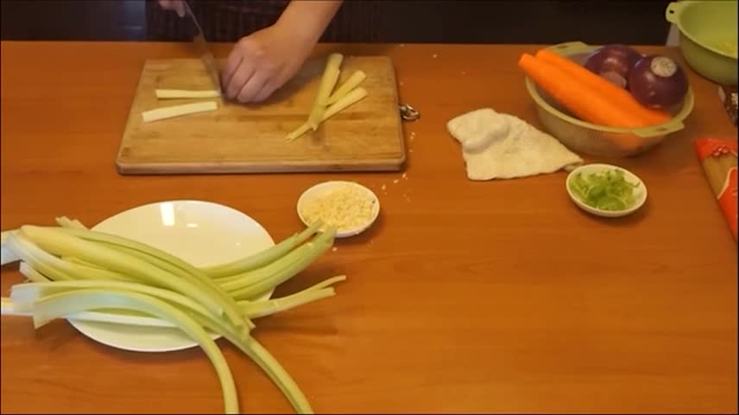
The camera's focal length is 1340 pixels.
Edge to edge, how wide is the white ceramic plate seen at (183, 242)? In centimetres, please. 22 centimeters, roughly.
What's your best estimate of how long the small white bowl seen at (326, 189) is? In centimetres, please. Maybe 10 centimeters.
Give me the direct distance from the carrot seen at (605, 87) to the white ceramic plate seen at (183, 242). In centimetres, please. I get 60 centimeters.
